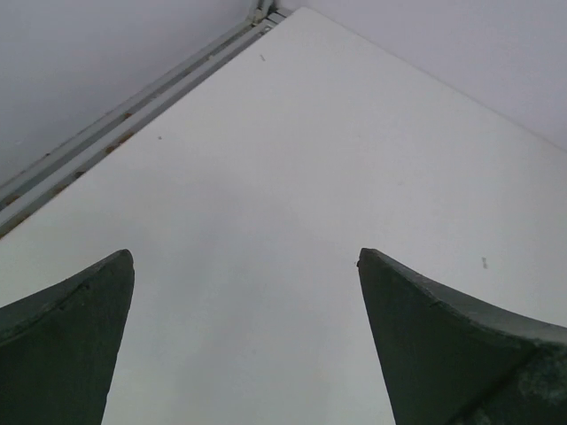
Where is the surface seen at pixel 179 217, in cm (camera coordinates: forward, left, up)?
(30.1, 8.4, -0.4)

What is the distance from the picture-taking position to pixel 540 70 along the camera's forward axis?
52.1 cm

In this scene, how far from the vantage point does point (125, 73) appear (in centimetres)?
38.3

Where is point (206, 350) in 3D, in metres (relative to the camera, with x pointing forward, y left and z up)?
(0.251, 0.052, -0.092)

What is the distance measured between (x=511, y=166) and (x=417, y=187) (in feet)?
0.542

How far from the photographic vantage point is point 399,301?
0.113 meters

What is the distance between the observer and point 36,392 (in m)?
0.077

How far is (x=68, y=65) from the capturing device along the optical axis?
0.308 metres

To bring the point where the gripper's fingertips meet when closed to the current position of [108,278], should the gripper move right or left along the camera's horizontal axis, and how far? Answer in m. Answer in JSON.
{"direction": "left", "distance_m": 0.041}

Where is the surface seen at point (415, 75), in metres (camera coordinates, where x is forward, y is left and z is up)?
(0.557, -0.186, 0.194)

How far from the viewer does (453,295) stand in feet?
0.332

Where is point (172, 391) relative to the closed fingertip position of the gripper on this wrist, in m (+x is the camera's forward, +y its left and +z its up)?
(0.081, 0.054, -0.093)

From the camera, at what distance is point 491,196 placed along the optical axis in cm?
44.8

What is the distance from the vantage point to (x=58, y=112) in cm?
32.6

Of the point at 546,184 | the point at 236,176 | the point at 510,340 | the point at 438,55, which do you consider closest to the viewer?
the point at 510,340

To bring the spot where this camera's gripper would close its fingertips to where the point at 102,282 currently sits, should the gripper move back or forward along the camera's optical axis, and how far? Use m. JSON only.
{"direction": "back", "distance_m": 0.036}

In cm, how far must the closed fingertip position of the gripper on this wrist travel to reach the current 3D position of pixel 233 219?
17.2

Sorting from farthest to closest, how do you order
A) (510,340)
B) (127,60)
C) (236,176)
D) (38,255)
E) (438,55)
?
(438,55) > (127,60) > (236,176) > (38,255) > (510,340)

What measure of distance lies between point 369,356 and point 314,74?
0.338m

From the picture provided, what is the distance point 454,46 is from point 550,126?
174 mm

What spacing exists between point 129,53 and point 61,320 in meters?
0.355

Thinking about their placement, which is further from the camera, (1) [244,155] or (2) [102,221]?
(1) [244,155]

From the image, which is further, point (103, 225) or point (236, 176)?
point (236, 176)

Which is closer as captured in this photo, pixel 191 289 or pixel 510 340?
pixel 510 340

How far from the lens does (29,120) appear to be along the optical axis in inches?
11.80

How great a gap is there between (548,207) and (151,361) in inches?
18.50

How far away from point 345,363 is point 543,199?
0.351m
